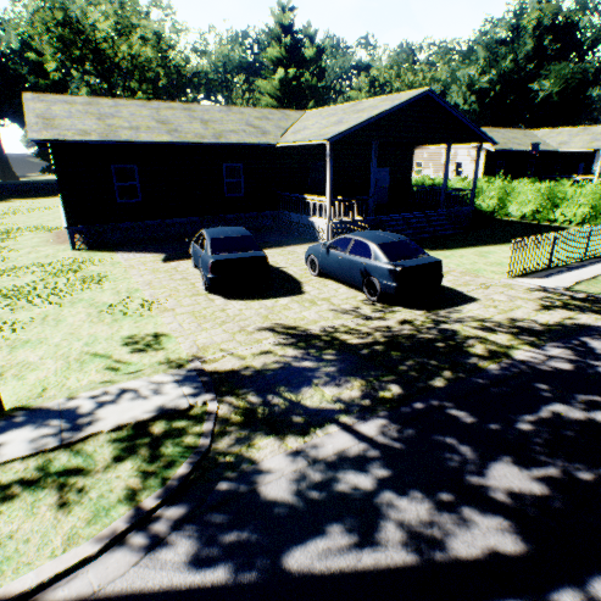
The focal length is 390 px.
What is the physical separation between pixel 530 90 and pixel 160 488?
67.8 metres

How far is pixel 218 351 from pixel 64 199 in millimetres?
12854

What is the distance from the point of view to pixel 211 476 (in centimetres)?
487

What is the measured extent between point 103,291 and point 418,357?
9.42m

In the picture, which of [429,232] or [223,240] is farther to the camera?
[429,232]

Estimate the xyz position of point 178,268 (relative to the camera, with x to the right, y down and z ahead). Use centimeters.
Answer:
(-442, -116, 1431)

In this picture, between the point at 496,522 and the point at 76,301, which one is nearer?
the point at 496,522

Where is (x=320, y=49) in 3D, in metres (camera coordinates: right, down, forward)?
(3.26, -41.06, 63.61)

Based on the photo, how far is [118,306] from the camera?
10.7 m

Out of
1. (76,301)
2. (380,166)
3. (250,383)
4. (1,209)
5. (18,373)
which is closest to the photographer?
(250,383)

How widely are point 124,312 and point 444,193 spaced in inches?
684

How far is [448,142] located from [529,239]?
963cm

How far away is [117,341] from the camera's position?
28.2 ft

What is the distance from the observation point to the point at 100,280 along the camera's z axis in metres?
12.9

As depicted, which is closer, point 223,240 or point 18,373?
point 18,373

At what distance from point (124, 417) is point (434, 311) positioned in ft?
24.3

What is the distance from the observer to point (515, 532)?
403cm

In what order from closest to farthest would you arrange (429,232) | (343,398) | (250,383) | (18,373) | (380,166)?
1. (343,398)
2. (250,383)
3. (18,373)
4. (429,232)
5. (380,166)

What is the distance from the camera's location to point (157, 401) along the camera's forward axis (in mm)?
6267

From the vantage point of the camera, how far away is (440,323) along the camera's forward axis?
9.09 metres

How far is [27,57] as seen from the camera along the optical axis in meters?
69.4

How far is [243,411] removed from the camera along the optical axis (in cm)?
606

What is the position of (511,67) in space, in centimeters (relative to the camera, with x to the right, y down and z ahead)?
(2804, -3092, 5097)
